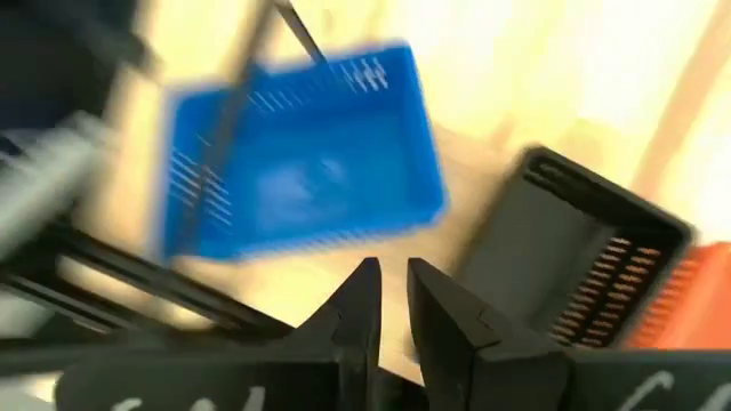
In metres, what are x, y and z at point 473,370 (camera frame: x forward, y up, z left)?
(0.061, -0.027, -0.018)

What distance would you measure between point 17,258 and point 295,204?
9.35 inches

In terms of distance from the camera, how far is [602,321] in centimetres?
24.7

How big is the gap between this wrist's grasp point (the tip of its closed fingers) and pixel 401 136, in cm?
18.4

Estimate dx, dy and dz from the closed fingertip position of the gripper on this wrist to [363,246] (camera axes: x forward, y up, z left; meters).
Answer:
(0.183, -0.011, 0.011)

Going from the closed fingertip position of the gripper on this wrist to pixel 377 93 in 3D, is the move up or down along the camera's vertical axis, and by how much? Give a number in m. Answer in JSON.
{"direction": "up", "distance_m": 0.096}

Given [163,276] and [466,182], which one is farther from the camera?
[163,276]

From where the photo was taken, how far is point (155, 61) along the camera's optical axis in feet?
1.09

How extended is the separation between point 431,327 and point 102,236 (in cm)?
38.5

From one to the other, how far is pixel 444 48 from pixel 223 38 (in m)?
0.19

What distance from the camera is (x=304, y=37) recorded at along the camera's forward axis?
31.8cm

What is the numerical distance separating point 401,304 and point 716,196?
0.28 metres

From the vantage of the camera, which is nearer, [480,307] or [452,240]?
[480,307]

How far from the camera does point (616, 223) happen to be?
26.2 cm

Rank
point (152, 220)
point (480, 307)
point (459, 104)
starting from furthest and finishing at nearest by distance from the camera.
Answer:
point (152, 220) → point (459, 104) → point (480, 307)

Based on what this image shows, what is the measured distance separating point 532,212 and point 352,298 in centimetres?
24.0

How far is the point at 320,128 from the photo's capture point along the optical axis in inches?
11.16

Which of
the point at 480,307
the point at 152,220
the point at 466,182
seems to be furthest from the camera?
the point at 152,220

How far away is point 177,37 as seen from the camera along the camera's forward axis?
0.33 meters

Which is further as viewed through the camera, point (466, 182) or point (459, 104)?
point (459, 104)

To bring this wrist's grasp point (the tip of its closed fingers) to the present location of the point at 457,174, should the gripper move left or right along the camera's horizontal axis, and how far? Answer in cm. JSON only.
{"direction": "right", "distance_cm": 6.0}

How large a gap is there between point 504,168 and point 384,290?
132mm

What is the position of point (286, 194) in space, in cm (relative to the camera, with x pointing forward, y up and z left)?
(28.9, 1.0, 6.0)

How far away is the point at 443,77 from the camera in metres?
0.32

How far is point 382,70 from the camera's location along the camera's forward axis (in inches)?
8.93

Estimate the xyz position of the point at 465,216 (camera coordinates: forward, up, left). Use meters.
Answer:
(0.284, -0.006, -0.078)

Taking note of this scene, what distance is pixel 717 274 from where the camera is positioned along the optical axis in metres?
0.22
